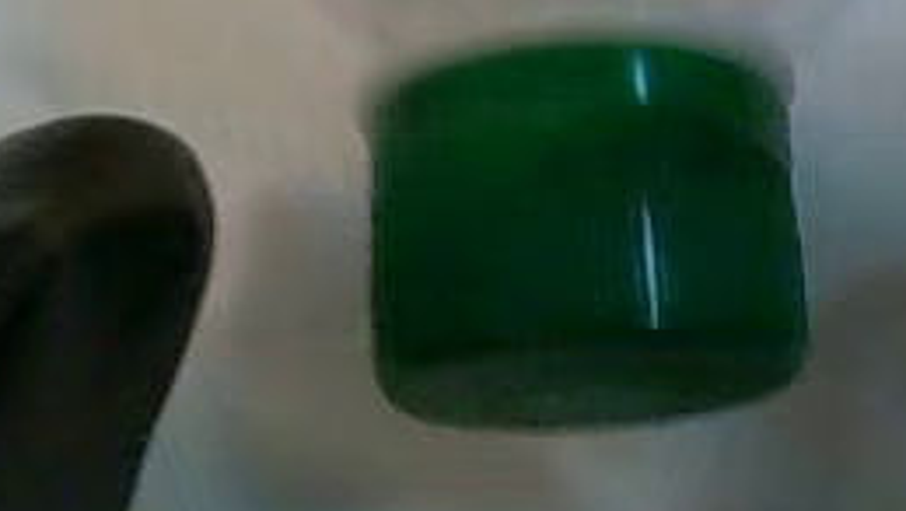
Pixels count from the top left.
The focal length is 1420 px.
**Question:** Is the green cap's width under 0.6 inches? (yes/no)
**Answer:** no

